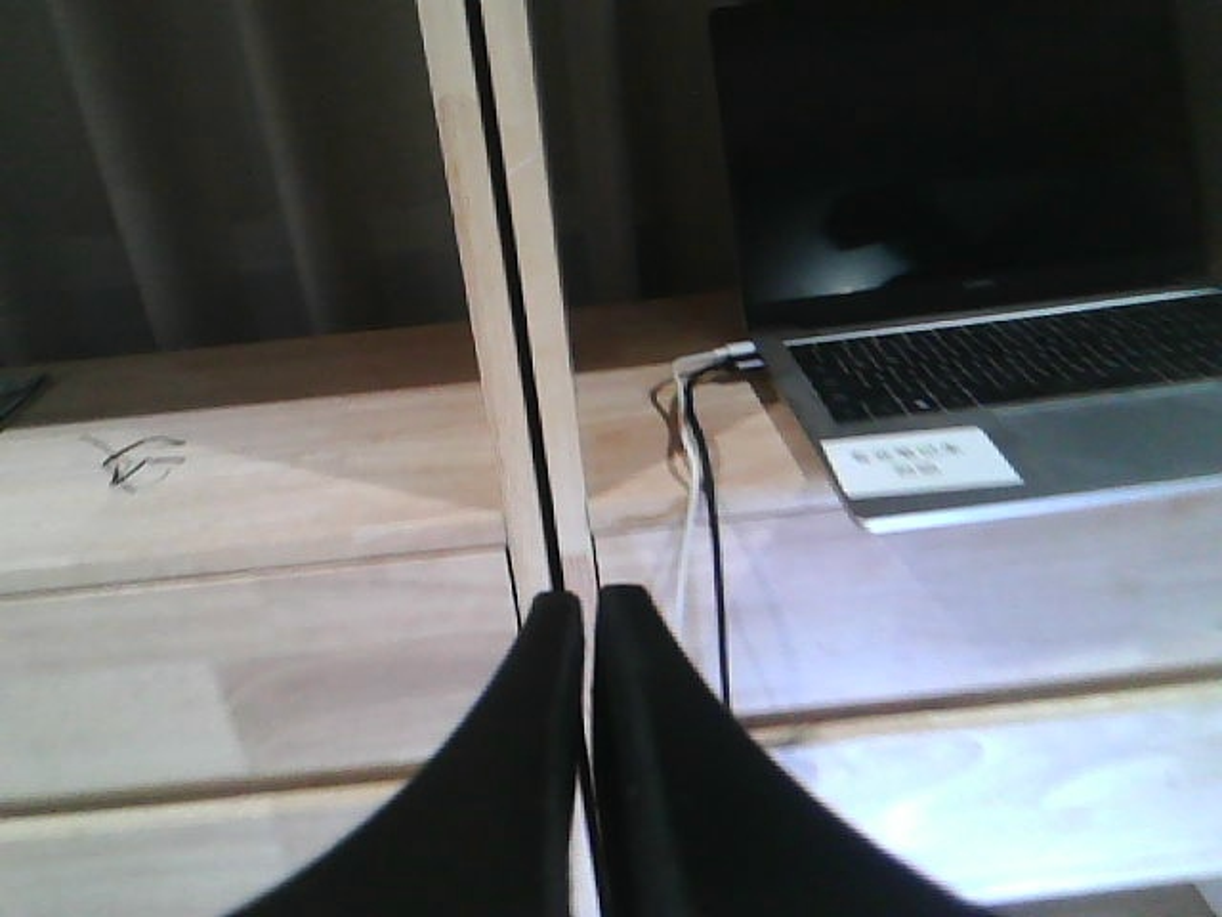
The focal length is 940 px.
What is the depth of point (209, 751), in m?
0.536
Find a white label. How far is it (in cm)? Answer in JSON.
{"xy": [957, 457], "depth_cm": 45.8}
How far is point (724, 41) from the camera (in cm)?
61.9
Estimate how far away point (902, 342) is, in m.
0.583
